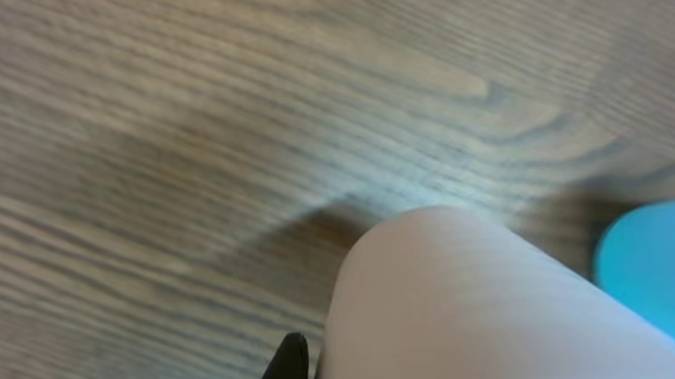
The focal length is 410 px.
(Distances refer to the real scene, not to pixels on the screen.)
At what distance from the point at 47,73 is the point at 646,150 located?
269 millimetres

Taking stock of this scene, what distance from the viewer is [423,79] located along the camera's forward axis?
0.187 m

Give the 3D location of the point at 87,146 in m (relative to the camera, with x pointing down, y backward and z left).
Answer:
(-0.017, -0.166, 0.103)

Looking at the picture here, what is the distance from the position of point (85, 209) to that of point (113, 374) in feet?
0.223

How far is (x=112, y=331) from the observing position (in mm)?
161

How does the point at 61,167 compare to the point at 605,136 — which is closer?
the point at 61,167

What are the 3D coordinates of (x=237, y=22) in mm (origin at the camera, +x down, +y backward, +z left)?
(-72, -178, 43)

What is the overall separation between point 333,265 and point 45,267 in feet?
0.384

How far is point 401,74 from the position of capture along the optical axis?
0.611ft

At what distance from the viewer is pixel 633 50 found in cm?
20.3

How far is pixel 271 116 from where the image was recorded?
17.7 centimetres

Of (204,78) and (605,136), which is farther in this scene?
(605,136)

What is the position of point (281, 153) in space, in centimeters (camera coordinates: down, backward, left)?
(-1.5, -17.6, 2.4)

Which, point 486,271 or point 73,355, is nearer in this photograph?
point 486,271

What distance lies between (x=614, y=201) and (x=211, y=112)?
187 mm

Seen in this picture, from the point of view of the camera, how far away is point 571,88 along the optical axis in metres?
0.197

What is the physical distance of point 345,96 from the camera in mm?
182

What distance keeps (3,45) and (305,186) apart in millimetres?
137

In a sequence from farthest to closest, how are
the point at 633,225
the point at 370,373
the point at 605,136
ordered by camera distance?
1. the point at 605,136
2. the point at 633,225
3. the point at 370,373

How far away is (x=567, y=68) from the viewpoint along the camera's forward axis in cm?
19.7

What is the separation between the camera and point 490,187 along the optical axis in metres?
0.187

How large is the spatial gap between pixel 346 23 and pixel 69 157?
13.0cm

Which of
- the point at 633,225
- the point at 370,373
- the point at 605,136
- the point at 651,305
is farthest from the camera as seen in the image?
the point at 605,136
